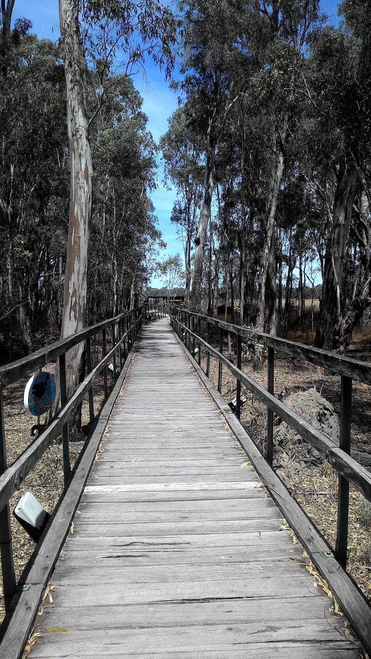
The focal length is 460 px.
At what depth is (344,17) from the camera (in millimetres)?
15773

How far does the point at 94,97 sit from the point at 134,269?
11611 mm

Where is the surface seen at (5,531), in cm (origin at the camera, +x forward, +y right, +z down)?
(202, -78, 88)

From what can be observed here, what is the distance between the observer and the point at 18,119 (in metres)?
16.6

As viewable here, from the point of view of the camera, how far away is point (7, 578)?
6.83 feet

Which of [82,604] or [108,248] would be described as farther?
[108,248]

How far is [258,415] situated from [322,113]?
22.2ft

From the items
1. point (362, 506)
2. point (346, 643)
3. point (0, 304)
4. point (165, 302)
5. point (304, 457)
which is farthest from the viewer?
point (165, 302)

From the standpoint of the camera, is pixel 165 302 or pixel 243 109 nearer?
pixel 243 109

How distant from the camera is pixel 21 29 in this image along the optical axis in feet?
69.6

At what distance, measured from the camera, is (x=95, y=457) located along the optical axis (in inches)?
159

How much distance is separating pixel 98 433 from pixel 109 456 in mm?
477

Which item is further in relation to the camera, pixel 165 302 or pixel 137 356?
pixel 165 302

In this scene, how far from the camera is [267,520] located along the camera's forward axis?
2.95 meters

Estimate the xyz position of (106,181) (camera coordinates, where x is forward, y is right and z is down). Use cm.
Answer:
(1866, -316, -595)

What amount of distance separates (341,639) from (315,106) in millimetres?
10504

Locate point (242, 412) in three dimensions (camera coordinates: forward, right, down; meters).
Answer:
(8.76, 1.08, 1.56)

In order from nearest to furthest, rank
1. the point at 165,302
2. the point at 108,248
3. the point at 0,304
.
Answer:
the point at 0,304 → the point at 108,248 → the point at 165,302

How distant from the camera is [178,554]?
2553mm

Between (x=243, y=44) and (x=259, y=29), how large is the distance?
70 centimetres

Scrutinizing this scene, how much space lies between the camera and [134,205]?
866 inches

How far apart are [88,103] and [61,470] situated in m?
19.5

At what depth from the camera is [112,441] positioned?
4.59 metres
